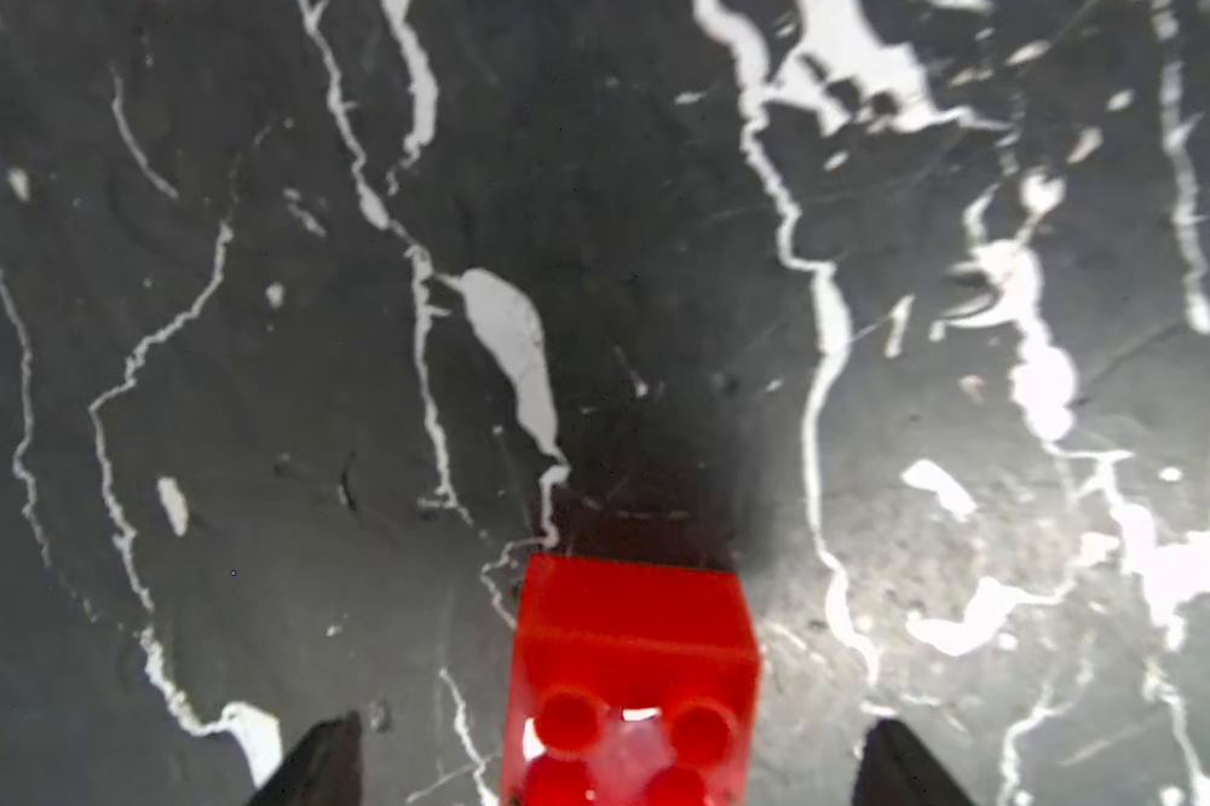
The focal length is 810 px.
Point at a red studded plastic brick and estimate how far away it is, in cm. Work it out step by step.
Location: (634, 661)
Edge pixels: (509, 711), (751, 737)
Size in the image = √((751 - 509)² + (737 - 711)²) = 243 px
True size ≈ 3.1 cm
Depth = focal length × true size / size in the image = 810 × 3.1 / 243 = 10.3 cm
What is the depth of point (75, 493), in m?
0.117
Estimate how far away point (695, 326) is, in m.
0.113
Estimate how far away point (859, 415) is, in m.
0.115
